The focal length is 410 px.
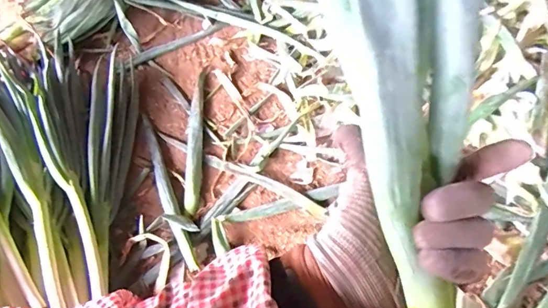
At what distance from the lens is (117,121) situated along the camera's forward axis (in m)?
1.06

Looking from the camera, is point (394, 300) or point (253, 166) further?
point (253, 166)

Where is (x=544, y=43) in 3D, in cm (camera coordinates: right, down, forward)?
(68.0, -27.9, 119.0)

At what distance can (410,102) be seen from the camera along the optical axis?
0.894 ft

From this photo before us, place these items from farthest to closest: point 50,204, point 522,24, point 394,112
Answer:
point 522,24
point 50,204
point 394,112

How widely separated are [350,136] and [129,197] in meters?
0.75

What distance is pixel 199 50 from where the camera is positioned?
1318 millimetres

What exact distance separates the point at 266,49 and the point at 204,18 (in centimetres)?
26.2

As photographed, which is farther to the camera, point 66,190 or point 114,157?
point 114,157

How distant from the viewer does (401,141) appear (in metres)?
0.27

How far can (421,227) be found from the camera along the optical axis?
0.847ft

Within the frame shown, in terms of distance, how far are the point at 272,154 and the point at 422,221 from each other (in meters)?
0.77

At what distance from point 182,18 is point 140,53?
209 millimetres

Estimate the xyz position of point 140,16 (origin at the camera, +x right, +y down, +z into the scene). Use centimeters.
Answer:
(-45.0, -45.8, 135.0)

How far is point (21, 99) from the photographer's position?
93.2 centimetres

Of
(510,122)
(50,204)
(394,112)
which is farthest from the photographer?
(510,122)

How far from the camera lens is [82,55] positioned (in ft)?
4.12

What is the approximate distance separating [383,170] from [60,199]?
2.546 feet

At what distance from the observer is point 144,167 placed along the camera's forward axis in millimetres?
996

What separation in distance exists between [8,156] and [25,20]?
0.52 metres

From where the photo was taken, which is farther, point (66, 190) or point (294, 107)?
point (294, 107)

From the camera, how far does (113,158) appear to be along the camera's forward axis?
0.97m

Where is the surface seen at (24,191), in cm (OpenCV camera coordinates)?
(-51.9, 7.8, 79.1)
